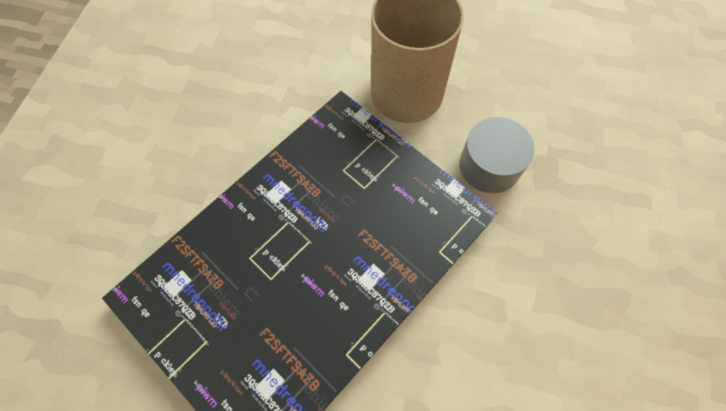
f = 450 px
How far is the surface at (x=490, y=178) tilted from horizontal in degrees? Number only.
90
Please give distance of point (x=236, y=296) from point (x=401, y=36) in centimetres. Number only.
24
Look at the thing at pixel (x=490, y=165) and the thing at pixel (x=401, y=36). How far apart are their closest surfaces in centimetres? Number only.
4
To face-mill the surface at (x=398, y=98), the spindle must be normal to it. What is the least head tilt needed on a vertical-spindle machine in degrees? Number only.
90
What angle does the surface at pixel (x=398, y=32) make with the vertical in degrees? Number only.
0
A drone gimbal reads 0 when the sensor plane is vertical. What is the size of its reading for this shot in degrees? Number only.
67
